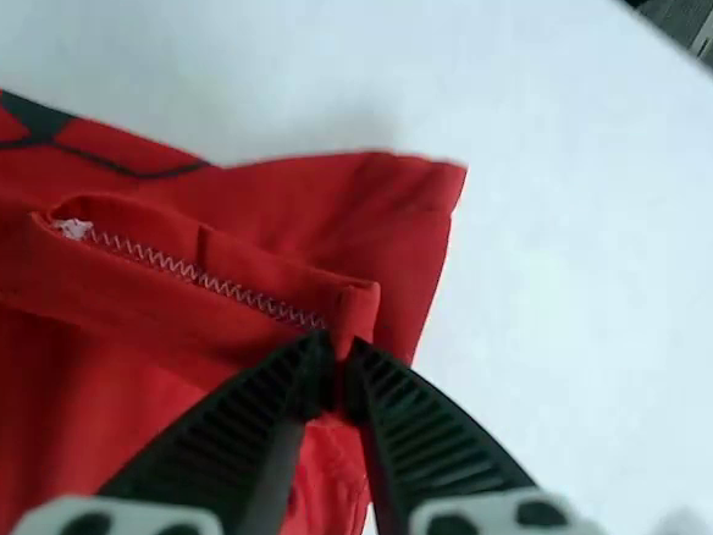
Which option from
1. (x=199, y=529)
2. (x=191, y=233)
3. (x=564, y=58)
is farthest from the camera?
(x=564, y=58)

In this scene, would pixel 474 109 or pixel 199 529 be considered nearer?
pixel 199 529

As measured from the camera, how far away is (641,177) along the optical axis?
267mm

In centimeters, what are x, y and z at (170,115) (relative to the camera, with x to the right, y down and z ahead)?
(-7.7, -6.3, 22.7)

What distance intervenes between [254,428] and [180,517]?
26 millimetres

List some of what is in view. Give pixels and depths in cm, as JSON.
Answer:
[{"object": "red shirt", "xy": [148, 381], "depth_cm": 18.7}]

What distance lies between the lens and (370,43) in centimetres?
24.4

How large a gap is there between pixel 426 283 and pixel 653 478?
15.7cm

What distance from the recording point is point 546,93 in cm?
25.9

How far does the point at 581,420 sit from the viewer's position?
25.6 centimetres

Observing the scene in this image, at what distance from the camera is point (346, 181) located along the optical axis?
0.216m

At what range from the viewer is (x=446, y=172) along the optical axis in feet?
0.706

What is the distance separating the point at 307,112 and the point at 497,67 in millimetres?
91

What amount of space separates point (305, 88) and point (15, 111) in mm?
112

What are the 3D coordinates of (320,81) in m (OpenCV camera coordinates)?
(-0.016, -0.080, 0.239)

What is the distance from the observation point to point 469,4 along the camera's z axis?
253 millimetres

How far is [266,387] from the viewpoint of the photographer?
4.40 inches

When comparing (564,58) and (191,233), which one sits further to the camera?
(564,58)
